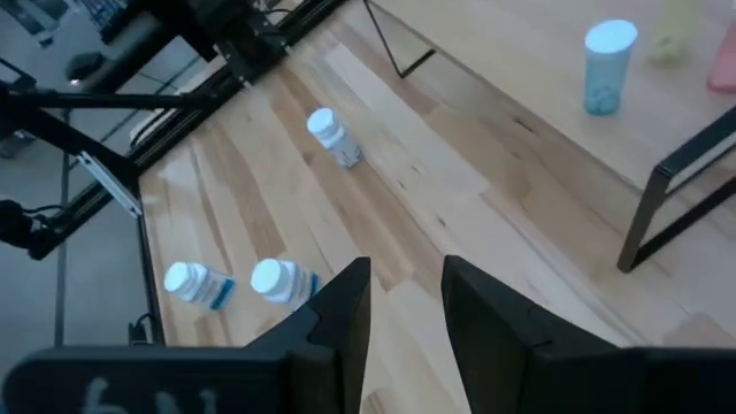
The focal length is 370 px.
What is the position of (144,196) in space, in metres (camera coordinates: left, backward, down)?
(0.465, -0.744, -0.032)

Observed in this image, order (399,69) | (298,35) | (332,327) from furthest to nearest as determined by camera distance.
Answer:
(298,35)
(399,69)
(332,327)

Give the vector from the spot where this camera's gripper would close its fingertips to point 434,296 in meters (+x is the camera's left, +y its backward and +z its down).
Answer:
(-0.055, -0.300, 0.074)

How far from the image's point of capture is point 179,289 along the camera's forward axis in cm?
46.3

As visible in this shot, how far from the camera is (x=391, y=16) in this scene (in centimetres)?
42.3

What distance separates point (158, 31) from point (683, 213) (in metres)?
1.22

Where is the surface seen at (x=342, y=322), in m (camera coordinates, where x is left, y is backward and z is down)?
(0.006, -0.066, 0.020)

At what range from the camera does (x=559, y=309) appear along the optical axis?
352 millimetres

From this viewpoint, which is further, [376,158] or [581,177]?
[376,158]

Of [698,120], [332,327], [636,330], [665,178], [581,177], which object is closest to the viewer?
[332,327]

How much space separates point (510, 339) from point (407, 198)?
0.42 metres

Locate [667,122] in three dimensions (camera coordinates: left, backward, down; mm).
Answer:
(-193, -242, -59)

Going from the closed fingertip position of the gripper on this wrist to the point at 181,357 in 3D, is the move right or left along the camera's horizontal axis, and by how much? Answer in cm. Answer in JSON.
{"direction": "left", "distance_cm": 2.8}

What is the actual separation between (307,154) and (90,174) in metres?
0.57

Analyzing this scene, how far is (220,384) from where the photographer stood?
34 millimetres

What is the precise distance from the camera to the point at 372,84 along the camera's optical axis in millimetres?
603

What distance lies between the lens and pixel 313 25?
2.483 feet

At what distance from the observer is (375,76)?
60.7 cm

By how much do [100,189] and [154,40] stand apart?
1.571 ft

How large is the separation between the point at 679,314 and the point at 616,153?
0.17 m

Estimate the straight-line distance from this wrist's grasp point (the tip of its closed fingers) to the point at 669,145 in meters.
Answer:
0.23

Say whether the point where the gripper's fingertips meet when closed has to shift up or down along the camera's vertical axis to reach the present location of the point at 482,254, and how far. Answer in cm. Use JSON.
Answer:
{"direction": "down", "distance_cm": 2.9}

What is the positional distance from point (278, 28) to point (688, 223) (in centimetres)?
75.4

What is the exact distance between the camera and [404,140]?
0.52 metres

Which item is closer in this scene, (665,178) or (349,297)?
(349,297)

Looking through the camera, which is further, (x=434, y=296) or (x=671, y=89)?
(x=434, y=296)

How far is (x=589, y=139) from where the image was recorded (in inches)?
10.26
